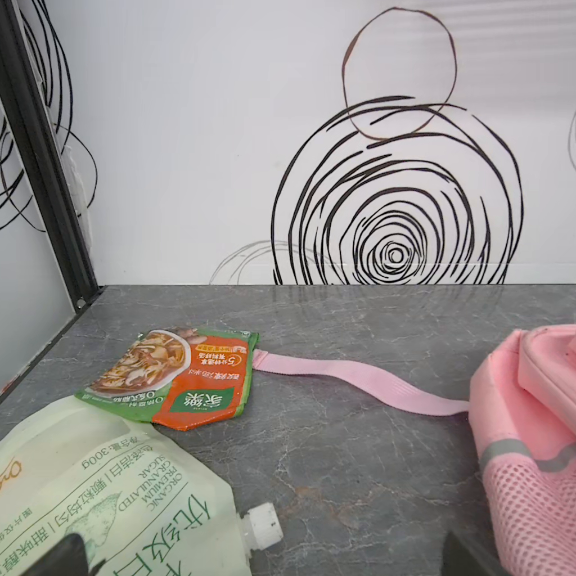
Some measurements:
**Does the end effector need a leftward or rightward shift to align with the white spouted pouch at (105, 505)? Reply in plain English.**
Left, judging by the image.

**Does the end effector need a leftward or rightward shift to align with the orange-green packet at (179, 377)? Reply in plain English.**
Left, judging by the image.

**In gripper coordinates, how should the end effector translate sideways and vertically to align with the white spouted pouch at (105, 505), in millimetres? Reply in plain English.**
Aligning the claw with the white spouted pouch at (105, 505) in the tool frame takes 96 mm to the left and 102 mm down.

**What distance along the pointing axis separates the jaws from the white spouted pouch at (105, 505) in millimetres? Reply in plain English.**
About 101 mm along the axis.

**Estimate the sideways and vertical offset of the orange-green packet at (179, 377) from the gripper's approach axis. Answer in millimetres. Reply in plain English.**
You'd move 68 mm to the left and 81 mm down.

